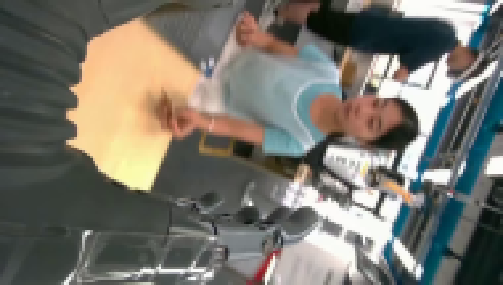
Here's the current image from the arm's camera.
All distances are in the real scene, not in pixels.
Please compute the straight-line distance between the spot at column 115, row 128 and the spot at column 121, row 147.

0.056 m

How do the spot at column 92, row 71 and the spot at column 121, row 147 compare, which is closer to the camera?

the spot at column 92, row 71

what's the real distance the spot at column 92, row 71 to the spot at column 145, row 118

0.176 m

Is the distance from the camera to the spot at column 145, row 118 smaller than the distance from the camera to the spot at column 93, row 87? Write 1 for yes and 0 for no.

0

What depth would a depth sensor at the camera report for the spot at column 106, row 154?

0.536 m

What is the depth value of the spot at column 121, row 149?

0.568 m

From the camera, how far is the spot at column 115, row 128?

0.526 m

